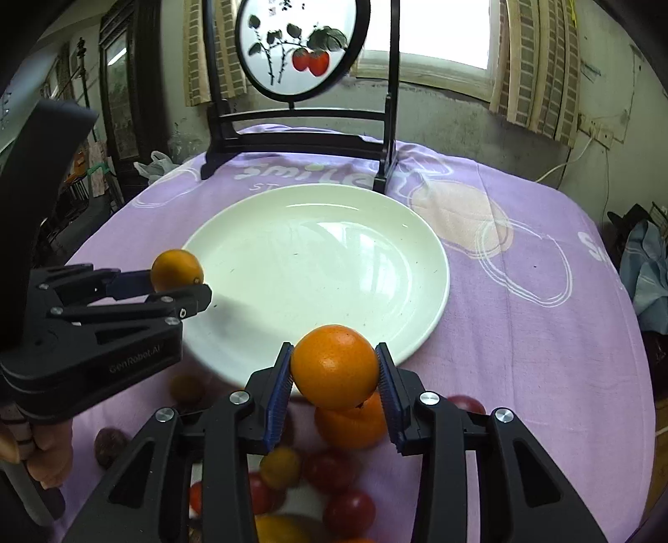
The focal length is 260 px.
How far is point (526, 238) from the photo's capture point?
274mm

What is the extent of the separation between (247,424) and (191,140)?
1614 mm

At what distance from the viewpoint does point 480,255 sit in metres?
0.26

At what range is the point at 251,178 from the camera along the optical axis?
382 millimetres

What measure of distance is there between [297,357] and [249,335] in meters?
0.11

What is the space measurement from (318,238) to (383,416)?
0.20 m

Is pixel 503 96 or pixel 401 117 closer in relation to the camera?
pixel 503 96

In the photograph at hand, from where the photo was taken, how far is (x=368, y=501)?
10.5 cm

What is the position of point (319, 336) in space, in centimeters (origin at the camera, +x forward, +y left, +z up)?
(10.5, 0.7, -2.1)

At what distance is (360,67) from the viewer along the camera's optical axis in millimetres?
713

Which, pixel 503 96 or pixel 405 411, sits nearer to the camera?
pixel 405 411

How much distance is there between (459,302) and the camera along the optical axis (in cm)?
22.3

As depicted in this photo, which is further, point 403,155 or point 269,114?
point 403,155

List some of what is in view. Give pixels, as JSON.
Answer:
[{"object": "round painted screen", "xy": [301, 46]}]

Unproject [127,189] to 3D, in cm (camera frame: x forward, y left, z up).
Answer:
(126.8, 145.5, 66.1)

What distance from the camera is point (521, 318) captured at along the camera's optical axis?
20.2 cm

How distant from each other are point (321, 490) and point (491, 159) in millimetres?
1102

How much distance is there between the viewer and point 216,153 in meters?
0.44
